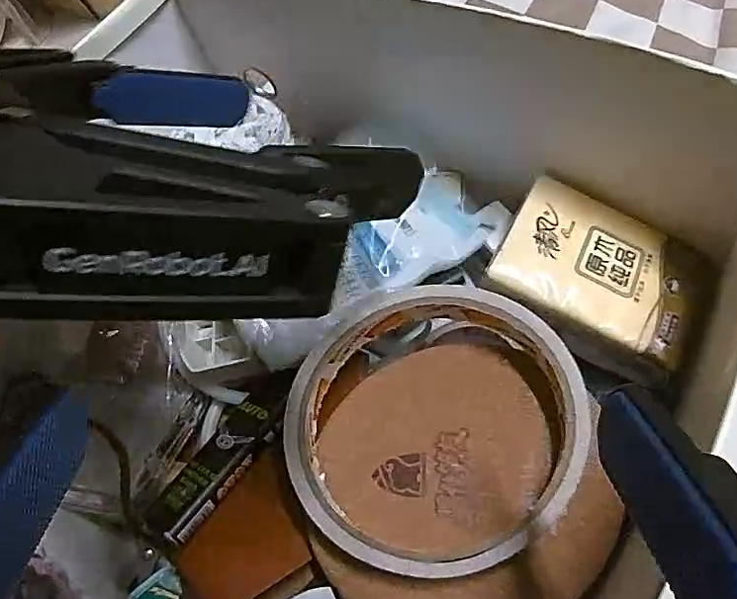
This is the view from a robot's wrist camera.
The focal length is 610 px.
Question: is the camera less than 7 centimeters away from the surface at [525, 422]
Yes or no?
Answer: No

Question: what depth is the surface at [690, 233] at
Answer in centimetres. Round it. Number only.
Answer: 20

Question: What's the depth of the surface at [696, 221] in this frame in centimetres? Round it. Number only.
Answer: 19

Question: Estimate the real-world distance between the surface at [399, 106] and the surface at [696, 221]. Answer in centimetres. Round it. Number only.
Answer: 12

Question: Let me know the depth of the surface at [727, 536]. Answer in centimetres. Round it. Number only.
Answer: 7

Question: distance camera the surface at [105, 501]
Answer in centimetres. Round it. Number only.
Answer: 19

Question: How far off is the surface at [399, 106] from whoever took this picture in centimetres? Round it. Number only.
Answer: 24

